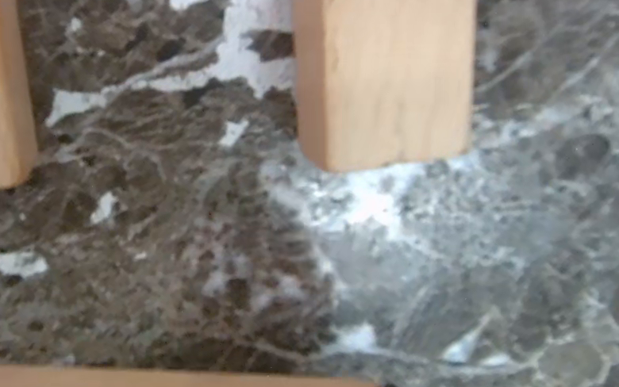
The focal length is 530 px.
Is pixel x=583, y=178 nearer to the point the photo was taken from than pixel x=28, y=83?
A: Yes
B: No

B

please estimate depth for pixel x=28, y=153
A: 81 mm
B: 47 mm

A

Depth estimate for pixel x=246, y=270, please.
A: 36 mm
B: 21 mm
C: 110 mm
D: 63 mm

C

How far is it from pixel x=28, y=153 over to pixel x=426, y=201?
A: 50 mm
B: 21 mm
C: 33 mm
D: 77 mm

D

